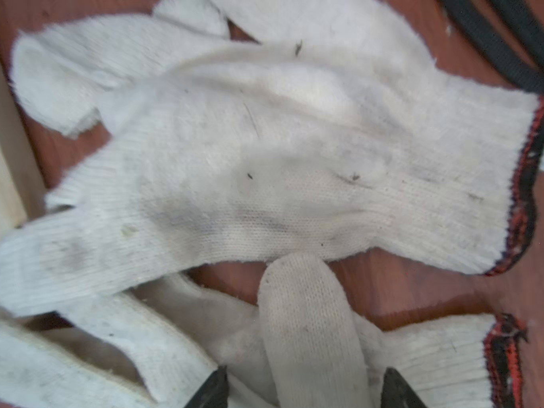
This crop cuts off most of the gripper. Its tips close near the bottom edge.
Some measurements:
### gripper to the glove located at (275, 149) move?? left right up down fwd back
Left: 0.5 in, up: 2.8 in, forward: 1.4 in

